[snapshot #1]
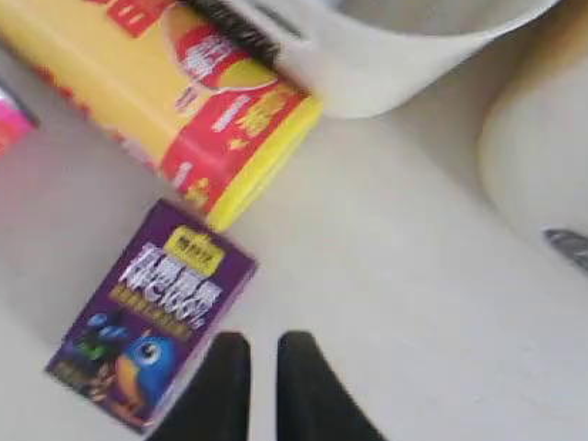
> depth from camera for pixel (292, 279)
Maybe 12.9 inches.
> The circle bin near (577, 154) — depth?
Roughly 8.7 inches from the viewpoint.
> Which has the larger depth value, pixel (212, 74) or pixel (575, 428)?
Farther: pixel (575, 428)
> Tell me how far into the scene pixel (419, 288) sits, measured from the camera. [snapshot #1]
I'd say 13.1 inches.
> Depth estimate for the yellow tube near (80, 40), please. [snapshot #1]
Depth: 10.3 inches.
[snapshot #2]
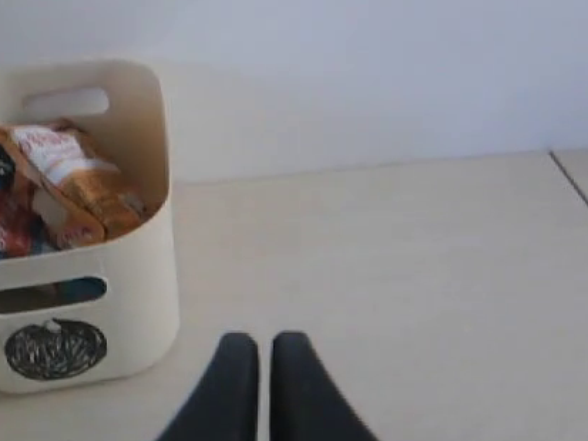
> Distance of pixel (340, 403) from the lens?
Estimated at 3.7 inches.
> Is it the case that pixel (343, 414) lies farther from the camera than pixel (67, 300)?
No.
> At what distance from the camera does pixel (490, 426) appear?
That's 19.7 inches.
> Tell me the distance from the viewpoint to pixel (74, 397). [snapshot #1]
Approximately 12.4 inches.
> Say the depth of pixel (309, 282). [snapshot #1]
About 12.9 inches.
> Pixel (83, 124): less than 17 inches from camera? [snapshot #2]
No.
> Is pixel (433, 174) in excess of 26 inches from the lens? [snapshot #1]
No.
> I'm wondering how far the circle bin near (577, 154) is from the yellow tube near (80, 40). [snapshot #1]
Somewhere around 7.1 inches.
